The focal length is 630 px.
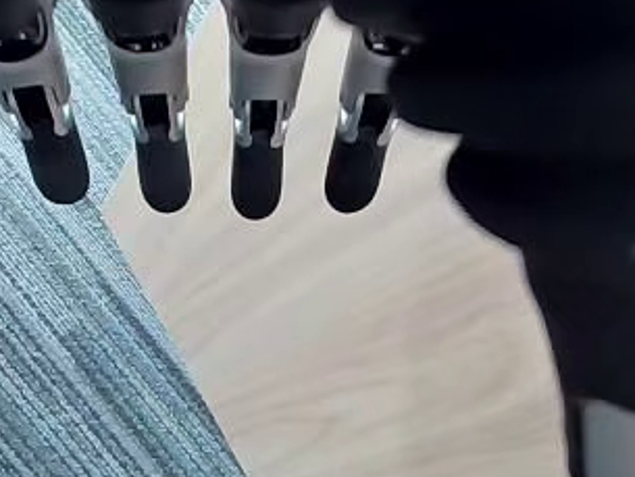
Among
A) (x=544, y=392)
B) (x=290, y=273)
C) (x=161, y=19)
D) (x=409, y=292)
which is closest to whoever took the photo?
(x=161, y=19)

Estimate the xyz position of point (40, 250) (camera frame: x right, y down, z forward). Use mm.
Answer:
(-220, 9, 484)

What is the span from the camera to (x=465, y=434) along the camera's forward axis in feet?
0.924

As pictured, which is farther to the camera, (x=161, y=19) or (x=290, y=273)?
(x=290, y=273)

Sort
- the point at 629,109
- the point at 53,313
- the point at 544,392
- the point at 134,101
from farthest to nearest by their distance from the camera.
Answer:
the point at 53,313
the point at 544,392
the point at 134,101
the point at 629,109

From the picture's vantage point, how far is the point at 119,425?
449 millimetres

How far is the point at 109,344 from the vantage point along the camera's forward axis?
47.7 cm

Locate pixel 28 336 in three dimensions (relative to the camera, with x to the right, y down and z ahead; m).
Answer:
(-0.215, 0.072, 0.445)

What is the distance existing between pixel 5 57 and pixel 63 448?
381mm

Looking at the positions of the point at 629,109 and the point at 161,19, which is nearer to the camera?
the point at 629,109

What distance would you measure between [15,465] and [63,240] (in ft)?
0.605

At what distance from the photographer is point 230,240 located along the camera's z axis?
1.173 feet

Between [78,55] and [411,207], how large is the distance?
45.3 centimetres

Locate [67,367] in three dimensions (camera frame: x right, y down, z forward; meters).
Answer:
(-0.187, 0.096, 0.449)

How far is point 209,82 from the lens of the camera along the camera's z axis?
331 mm

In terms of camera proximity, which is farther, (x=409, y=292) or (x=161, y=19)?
(x=409, y=292)

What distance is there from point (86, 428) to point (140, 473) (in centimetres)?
5.3

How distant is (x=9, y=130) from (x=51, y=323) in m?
0.176

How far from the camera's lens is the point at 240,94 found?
6.07 inches

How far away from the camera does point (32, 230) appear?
48.8 centimetres

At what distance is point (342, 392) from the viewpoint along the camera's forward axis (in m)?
0.329

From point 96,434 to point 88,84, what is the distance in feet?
1.079

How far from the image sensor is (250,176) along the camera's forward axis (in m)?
0.173
